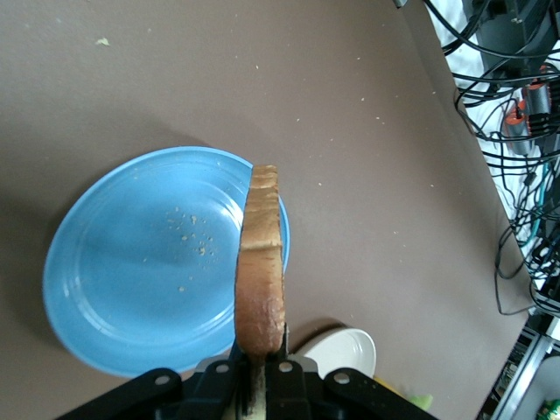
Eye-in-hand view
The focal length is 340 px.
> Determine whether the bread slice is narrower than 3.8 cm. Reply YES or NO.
YES
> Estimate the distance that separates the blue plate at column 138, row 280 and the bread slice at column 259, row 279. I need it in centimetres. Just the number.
18.6
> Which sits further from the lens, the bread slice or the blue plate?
blue plate
